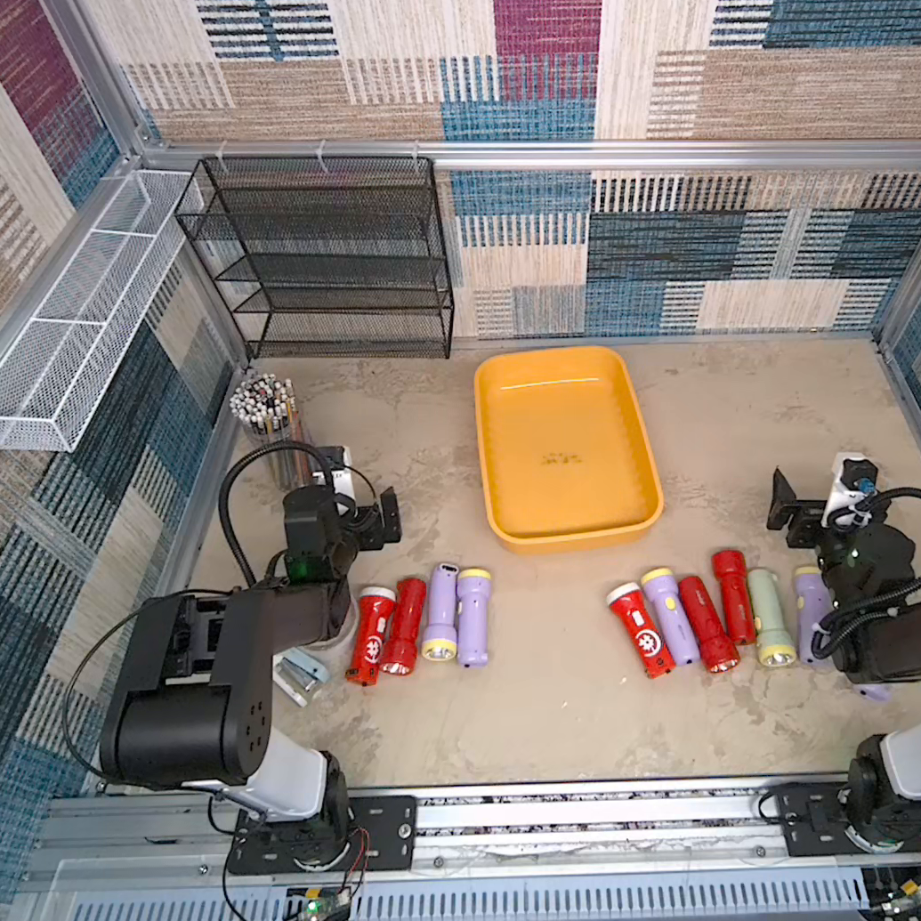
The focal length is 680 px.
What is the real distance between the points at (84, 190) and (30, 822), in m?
0.742
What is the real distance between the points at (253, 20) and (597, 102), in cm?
44.3
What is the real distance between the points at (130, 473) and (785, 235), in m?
1.052
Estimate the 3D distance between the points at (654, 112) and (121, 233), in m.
0.726
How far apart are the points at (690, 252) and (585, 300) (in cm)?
19.7
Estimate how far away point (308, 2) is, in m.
0.809
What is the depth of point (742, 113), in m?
0.940
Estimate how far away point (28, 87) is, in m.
0.763
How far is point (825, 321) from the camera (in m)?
1.248
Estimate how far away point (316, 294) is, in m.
1.177
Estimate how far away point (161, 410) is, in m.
1.019
